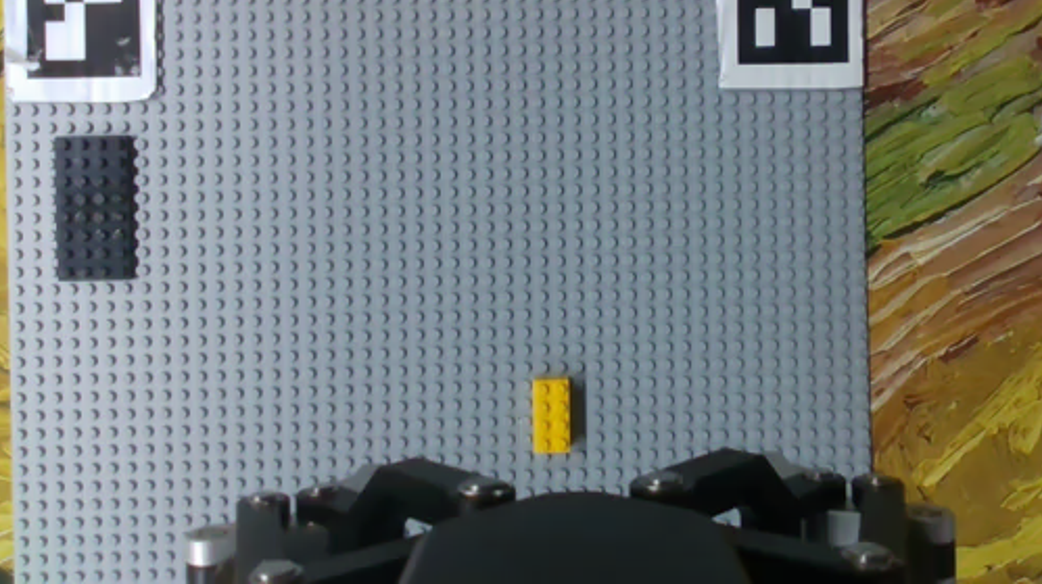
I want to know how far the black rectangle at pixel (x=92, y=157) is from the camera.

417 millimeters.

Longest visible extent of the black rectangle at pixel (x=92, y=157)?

63 millimeters.

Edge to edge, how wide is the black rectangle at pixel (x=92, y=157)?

34 millimeters.

